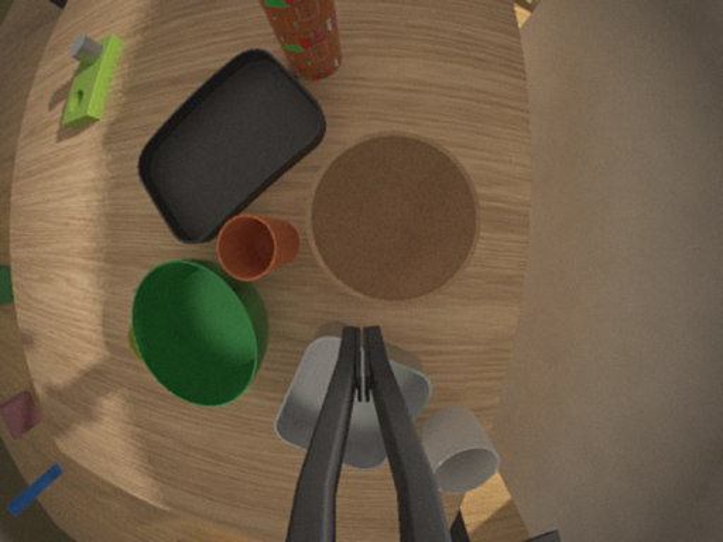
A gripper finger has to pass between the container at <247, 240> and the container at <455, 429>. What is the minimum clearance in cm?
22.1 cm.
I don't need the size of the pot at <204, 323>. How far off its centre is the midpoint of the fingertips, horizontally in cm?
15.3 cm.
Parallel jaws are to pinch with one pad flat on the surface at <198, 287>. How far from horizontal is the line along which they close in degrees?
90°.
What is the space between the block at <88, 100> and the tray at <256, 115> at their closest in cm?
13.8 cm.
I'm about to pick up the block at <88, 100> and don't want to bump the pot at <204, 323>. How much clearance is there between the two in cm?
26.4 cm.
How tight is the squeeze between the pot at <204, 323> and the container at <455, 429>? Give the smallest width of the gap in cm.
18.2 cm.
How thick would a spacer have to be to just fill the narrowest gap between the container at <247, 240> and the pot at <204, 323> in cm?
1.1 cm.
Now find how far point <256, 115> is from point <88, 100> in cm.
26.6 cm.
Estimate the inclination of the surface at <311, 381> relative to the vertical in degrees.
90°.
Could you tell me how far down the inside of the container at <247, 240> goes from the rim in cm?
7.2 cm.
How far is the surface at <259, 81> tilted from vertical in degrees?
90°.
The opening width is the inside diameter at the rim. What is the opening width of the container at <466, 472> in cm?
6.5 cm.
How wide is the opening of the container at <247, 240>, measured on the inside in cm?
4.4 cm.
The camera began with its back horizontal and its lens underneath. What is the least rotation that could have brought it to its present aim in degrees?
8°.
